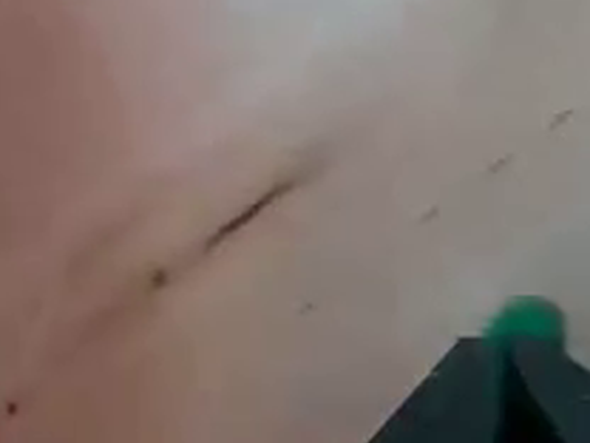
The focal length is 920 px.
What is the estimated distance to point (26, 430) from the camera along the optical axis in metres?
0.165

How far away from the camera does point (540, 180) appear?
0.124 metres

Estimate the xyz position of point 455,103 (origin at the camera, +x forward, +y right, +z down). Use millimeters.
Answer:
(133, 24, -17)

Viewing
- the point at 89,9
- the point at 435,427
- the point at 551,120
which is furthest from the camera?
the point at 89,9

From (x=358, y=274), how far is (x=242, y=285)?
2.0 cm

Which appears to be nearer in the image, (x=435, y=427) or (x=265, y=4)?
(x=435, y=427)

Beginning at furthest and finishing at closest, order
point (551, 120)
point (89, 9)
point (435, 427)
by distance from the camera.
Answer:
point (89, 9) → point (551, 120) → point (435, 427)

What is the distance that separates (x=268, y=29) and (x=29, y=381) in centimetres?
7.4

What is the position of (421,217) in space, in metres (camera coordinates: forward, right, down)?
(0.132, 0.019, -0.001)

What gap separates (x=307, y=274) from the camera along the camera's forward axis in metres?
0.141

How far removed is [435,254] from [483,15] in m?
0.036

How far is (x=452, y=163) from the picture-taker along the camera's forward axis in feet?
0.431

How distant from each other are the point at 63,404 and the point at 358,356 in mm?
57

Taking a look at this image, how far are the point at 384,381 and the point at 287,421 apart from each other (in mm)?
17

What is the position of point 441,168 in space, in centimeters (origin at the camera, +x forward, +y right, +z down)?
(13.2, 2.1, -0.8)

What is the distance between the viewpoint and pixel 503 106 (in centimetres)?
12.9

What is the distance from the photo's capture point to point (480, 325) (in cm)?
12.4

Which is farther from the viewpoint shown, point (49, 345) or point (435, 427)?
point (49, 345)

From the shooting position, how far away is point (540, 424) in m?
0.082

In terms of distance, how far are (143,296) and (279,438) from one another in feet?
0.111

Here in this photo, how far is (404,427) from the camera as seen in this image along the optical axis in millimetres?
79

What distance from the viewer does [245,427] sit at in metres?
0.142

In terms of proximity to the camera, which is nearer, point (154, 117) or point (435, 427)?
point (435, 427)
